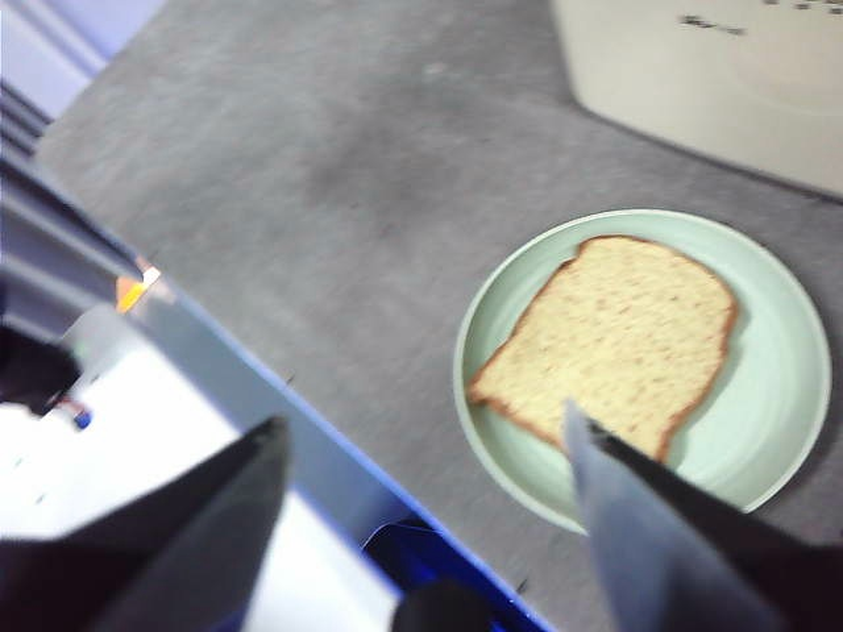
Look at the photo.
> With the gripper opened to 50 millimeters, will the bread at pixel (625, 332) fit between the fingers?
No
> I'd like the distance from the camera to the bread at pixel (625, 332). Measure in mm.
Approximately 345 millimeters
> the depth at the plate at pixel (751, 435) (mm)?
Approximately 318 millimeters
